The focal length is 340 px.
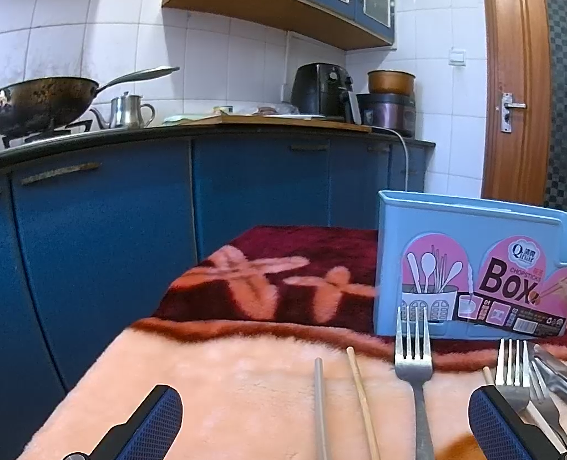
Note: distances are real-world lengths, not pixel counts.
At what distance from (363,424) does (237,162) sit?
27.63 inches

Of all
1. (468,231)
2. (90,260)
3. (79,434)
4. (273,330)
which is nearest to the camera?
(79,434)

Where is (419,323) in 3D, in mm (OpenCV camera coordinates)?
(104, 70, 241)

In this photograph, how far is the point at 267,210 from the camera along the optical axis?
891mm

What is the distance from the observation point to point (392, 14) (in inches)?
58.53

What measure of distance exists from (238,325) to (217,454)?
0.13 metres

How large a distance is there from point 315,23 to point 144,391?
154.4 cm

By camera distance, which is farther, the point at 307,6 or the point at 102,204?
the point at 307,6

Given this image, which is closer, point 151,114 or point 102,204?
point 102,204

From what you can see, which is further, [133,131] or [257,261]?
[133,131]

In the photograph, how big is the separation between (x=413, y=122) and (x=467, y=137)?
26.9 centimetres

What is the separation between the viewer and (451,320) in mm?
234

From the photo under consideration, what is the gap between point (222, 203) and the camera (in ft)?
2.57

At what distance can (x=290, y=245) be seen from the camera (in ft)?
1.57

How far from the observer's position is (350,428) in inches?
6.15

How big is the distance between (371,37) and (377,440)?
5.714 feet

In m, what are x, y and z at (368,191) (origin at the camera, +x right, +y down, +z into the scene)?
(0.302, -0.144, 1.214)

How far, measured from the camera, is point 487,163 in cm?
130.5

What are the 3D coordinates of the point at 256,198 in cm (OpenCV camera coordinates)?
(-6.9, -8.0, 85.4)

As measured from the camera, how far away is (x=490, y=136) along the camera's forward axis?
1.27m

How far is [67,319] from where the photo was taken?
549 mm

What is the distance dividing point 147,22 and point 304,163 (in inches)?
31.52

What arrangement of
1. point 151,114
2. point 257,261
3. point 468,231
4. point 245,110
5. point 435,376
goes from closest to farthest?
point 435,376
point 468,231
point 257,261
point 151,114
point 245,110
